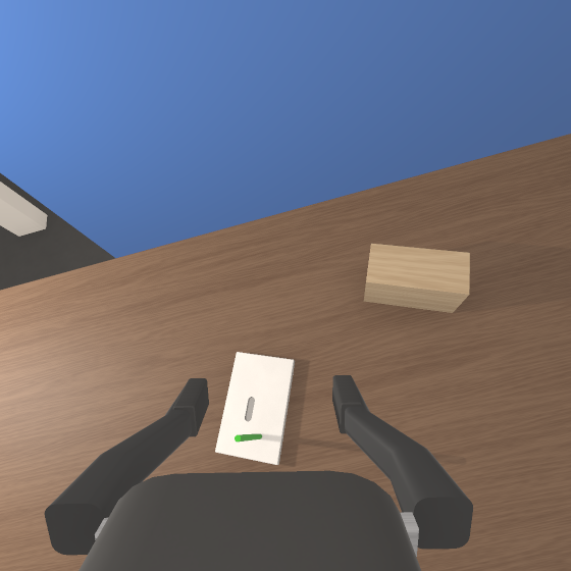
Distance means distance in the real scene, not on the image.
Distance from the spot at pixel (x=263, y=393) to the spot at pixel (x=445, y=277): 7.3 inches
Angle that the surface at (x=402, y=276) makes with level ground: 0°
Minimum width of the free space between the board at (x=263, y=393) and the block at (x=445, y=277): 3.5 inches
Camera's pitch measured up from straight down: 24°
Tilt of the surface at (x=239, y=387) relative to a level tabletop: 0°
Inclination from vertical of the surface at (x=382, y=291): 0°
